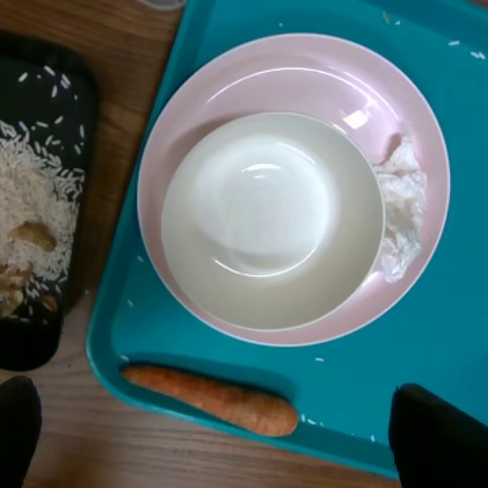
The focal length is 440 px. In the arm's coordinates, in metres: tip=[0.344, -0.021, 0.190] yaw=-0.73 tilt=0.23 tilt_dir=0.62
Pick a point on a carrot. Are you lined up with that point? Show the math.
Carrot: at (250, 408)
Going straight down, the gripper lands at: (199, 231)
Gap right in the image: about 0.034 m
Gap up in the image: about -0.117 m
Image right, in the arm's axes = (cos(yaw), sin(yaw)) = (cos(-0.73), sin(-0.73)) = (0.745, -0.667)
Image up, in the arm's axes = (-sin(yaw), cos(yaw)) = (0.667, 0.745)
Move = gap right * image right + gap up * image up = 0.034 * (0.745, -0.667) + (-0.117) * (0.667, 0.745) = (-0.053, -0.110) m
Target = tip + move = (0.344, -0.021) + (-0.053, -0.110) = (0.291, -0.131) m
Length of the move = sqrt((-0.053)^2 + (-0.110)^2) = 0.122 m
Lined up (within 0.02 m)? 0.122 >= 0.02, so no
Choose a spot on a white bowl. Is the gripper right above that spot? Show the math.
White bowl: at (274, 209)
Going straight down, the gripper lands at: (199, 231)
Gap right in the image: about 0.047 m
Gap up in the image: about 0.014 m
Image right, in the arm's axes = (cos(yaw), sin(yaw)) = (cos(-0.73), sin(-0.73)) = (0.745, -0.667)
Image up, in the arm's axes = (-sin(yaw), cos(yaw)) = (0.667, 0.745)
Move = gap right * image right + gap up * image up = 0.047 * (0.745, -0.667) + 0.014 * (0.667, 0.745) = (0.044, -0.021) m
Target = tip + move = (0.344, -0.021) + (0.044, -0.021) = (0.388, -0.042) m
Length of the move = sqrt(0.044^2 + (-0.021)^2) = 0.049 m
Lined up (within 0.02 m)? 0.049 >= 0.02, so no
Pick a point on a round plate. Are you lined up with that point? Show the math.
Round plate: at (313, 75)
Going straight down, the gripper lands at: (199, 231)
Gap right in the image: about 0.065 m
Gap up in the image: about 0.093 m
Image right, in the arm's axes = (cos(yaw), sin(yaw)) = (cos(-0.73), sin(-0.73)) = (0.745, -0.667)
Image up, in the arm's axes = (-sin(yaw), cos(yaw)) = (0.667, 0.745)
Move = gap right * image right + gap up * image up = 0.065 * (0.745, -0.667) + 0.093 * (0.667, 0.745) = (0.110, 0.026) m
Target = tip + move = (0.344, -0.021) + (0.110, 0.026) = (0.454, 0.005) m
Length of the move = sqrt(0.110^2 + 0.026^2) = 0.113 m
Lined up (within 0.02 m)? 0.113 >= 0.02, so no
